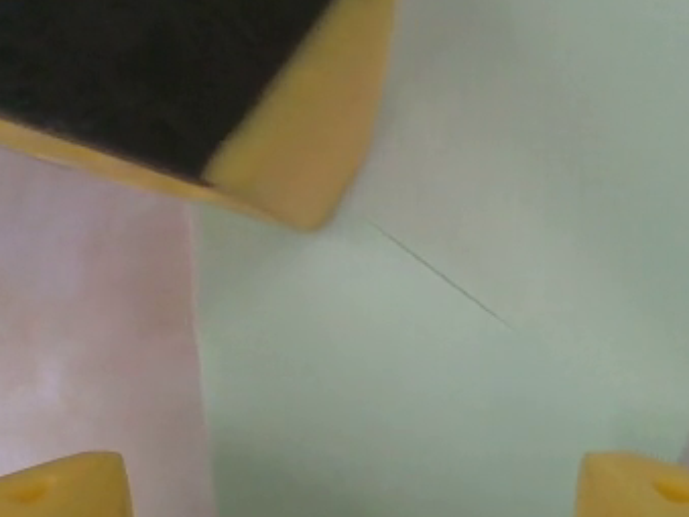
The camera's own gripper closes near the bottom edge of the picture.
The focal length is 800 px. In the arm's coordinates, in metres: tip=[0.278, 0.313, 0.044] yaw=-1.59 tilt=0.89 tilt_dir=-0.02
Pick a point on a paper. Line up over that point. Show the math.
Paper: at (659, 27)
Where the gripper would land: (353, 509)
Offset right in the image: about 0.060 m
Offset up in the image: about 0.088 m
Image right, in the arm's axes = (cos(yaw), sin(yaw)) = (cos(-1.59), sin(-1.59)) = (-0.019, -1.000)
Image up, in the arm's axes = (-sin(yaw), cos(yaw)) = (1.000, -0.019)
Move = offset right * image right + offset up * image up = 0.060 * (-0.019, -1.000) + 0.088 * (1.000, -0.019) = (0.087, -0.062) m
Target = tip + move = (0.278, 0.313) + (0.087, -0.062) = (0.365, 0.251) m
Length of the move = sqrt(0.087^2 + (-0.062)^2) = 0.107 m
Already lined up (within 0.02 m)? 0.107 >= 0.02, so no
